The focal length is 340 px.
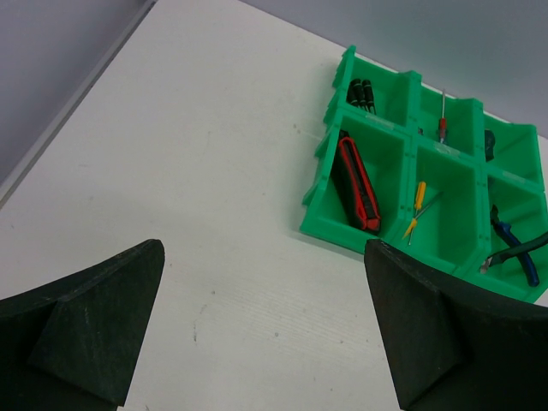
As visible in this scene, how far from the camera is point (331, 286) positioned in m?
0.446

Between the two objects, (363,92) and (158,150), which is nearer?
(158,150)

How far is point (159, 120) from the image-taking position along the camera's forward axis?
0.479m

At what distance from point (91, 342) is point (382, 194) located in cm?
45.2

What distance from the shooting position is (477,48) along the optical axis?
594 mm

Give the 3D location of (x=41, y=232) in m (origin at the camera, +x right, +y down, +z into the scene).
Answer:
(-0.272, 0.026, 0.383)

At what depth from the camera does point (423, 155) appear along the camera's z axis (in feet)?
1.634

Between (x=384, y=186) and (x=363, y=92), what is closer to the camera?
(x=384, y=186)

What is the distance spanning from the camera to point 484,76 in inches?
24.94

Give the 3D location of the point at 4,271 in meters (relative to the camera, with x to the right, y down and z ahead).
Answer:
(-0.295, 0.066, 0.359)

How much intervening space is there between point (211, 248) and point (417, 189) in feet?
1.132

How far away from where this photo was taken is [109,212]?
1.348 ft

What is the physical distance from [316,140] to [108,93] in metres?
0.317

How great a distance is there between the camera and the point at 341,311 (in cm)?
43.6

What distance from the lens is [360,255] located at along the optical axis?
475mm

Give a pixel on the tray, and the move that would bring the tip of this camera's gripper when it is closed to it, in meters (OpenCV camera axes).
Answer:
(321,226), offset (0.064, 0.004, 0.283)

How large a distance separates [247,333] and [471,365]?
35.5 cm
